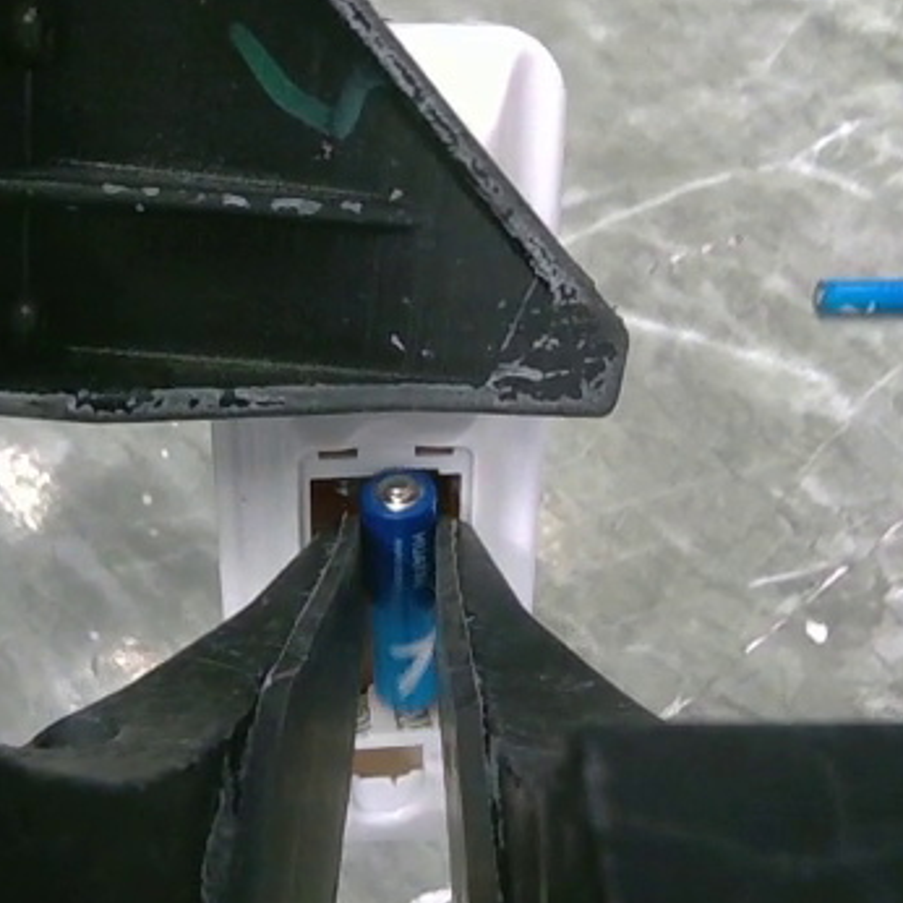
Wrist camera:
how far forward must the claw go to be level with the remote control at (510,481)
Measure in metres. approx. 0.006 m
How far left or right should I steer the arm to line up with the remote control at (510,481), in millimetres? 16 mm right
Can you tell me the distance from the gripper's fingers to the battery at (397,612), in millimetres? approx. 11 mm
